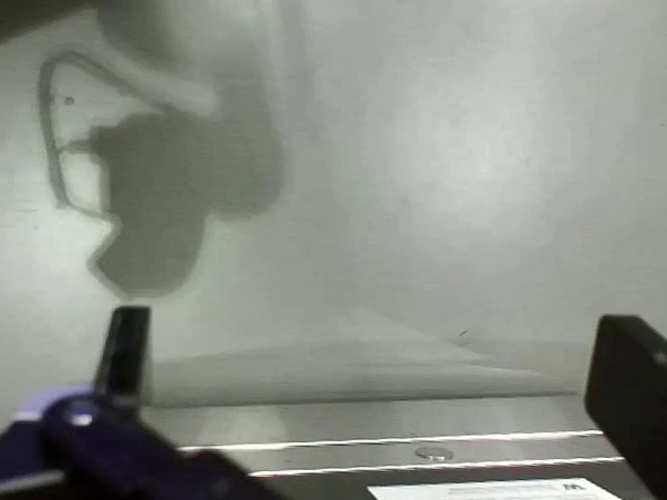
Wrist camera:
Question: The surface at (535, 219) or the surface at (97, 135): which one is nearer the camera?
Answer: The surface at (97, 135).

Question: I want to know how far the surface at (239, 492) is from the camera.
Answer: 0.091 m.

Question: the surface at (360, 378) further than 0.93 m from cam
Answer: Yes.

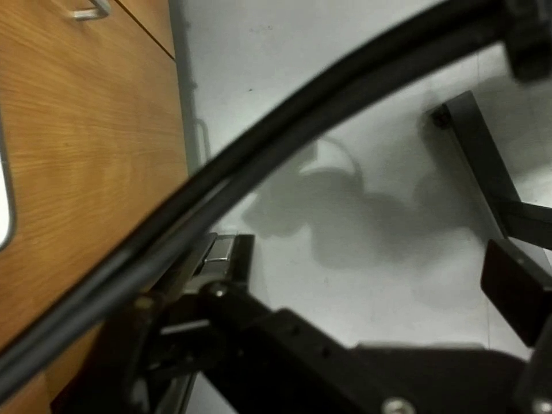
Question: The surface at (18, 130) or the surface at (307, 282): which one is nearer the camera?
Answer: The surface at (18, 130).

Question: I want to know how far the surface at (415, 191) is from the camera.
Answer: 1.000 m.

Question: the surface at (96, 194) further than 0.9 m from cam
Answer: No.

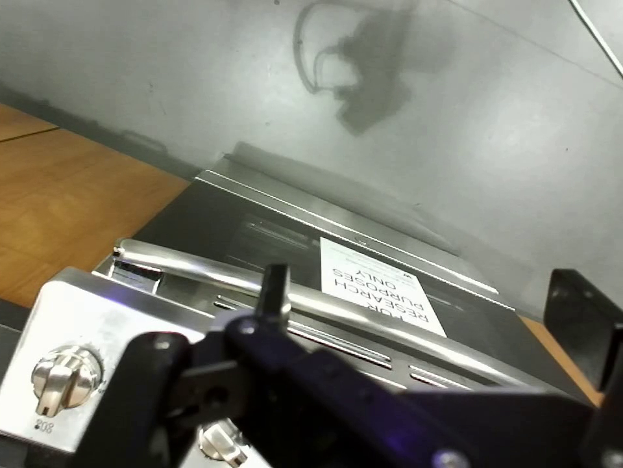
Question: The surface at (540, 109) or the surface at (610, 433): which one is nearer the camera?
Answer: The surface at (610, 433).

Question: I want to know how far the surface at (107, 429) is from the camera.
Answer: 0.085 m.

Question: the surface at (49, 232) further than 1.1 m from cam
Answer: No.

